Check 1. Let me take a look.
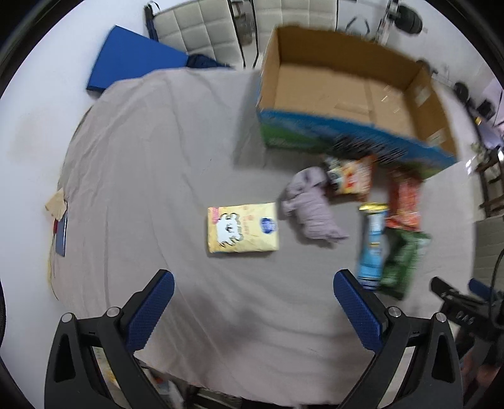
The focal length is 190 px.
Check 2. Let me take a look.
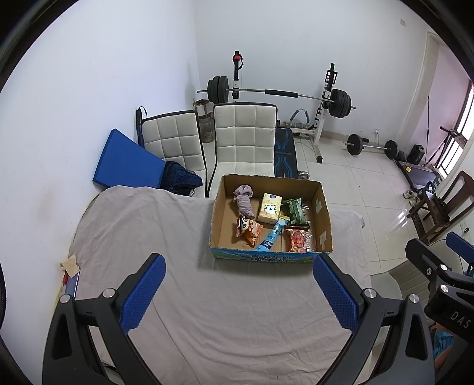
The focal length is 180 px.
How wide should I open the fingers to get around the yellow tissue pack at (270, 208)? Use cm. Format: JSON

{"estimate_cm": 6.2}

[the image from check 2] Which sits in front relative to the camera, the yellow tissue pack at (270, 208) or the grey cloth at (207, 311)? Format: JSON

{"estimate": "grey cloth"}

